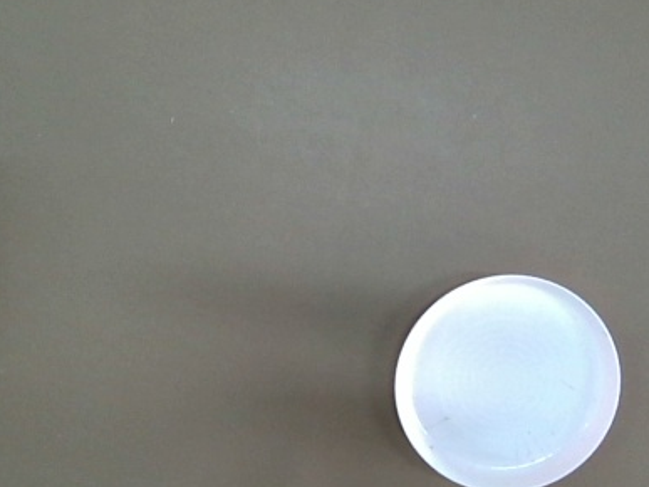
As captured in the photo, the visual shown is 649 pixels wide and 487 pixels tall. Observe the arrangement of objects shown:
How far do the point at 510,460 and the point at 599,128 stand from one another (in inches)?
11.17

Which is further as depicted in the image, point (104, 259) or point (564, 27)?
point (104, 259)

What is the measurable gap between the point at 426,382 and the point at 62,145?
35.3 cm

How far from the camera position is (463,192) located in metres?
0.523

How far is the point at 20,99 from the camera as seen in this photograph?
1.798ft

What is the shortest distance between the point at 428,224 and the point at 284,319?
0.469 feet

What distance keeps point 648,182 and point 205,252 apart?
36.4 centimetres

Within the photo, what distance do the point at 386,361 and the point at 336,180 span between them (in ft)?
0.510

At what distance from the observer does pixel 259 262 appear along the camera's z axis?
0.541 m

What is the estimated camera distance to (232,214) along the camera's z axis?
0.540m

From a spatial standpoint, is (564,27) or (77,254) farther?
(77,254)

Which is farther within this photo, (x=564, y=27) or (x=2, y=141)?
(x=2, y=141)

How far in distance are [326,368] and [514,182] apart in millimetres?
218

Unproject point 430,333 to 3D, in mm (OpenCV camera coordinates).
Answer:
(87, 74, 525)

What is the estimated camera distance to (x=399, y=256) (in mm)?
531

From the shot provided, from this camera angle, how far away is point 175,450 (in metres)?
0.560

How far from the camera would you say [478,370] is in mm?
526

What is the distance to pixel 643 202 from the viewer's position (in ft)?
1.676

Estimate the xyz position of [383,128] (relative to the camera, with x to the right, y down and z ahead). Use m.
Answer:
(0.047, -0.091, 0.524)

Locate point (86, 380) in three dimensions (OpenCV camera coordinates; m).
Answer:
(-0.203, 0.118, 0.562)

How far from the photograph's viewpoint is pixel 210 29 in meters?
0.530
